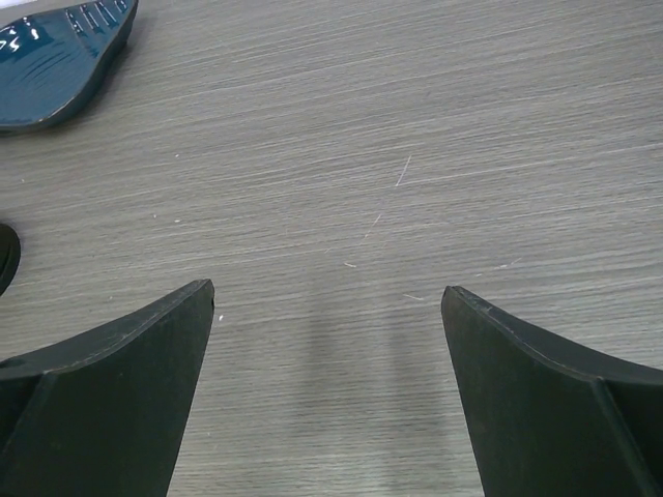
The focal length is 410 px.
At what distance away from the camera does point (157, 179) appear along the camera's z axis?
33.9cm

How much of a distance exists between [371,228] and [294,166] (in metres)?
0.083

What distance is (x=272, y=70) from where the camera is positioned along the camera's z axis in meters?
0.364

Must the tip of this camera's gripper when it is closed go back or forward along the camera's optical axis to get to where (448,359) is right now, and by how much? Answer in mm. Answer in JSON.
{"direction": "forward", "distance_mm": 92}

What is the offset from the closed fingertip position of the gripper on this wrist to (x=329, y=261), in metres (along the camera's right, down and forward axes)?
(0.001, -0.009, 0.131)

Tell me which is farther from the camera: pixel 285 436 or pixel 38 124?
pixel 38 124

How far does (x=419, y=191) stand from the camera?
0.947 feet

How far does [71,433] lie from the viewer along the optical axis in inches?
2.78

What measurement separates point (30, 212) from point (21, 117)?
10.1 centimetres

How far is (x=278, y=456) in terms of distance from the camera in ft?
0.779

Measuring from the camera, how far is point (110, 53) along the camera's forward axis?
38.5 cm

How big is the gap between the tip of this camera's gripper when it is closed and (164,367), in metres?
0.061

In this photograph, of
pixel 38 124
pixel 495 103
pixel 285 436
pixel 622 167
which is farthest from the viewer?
pixel 38 124

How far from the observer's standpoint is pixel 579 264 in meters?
0.248

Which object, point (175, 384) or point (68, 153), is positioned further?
point (68, 153)

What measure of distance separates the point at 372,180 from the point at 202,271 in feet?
0.463

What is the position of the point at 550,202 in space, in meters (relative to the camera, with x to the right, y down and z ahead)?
(0.144, -0.030, 0.267)

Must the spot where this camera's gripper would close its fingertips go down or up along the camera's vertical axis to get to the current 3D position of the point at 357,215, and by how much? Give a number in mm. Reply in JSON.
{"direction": "up", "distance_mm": 41}

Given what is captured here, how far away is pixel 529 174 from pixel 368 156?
0.114m

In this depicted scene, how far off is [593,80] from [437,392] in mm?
255

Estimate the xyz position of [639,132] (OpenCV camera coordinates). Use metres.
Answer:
(0.210, -0.080, 0.275)

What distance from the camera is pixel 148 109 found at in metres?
0.374

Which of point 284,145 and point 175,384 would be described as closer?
point 175,384

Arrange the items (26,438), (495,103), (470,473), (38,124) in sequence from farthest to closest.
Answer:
(38,124) → (495,103) → (470,473) → (26,438)

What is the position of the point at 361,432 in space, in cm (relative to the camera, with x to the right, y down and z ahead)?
(1.6, 10.7, 23.4)

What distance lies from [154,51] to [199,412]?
35.2 centimetres

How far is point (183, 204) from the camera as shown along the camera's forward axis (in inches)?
12.72
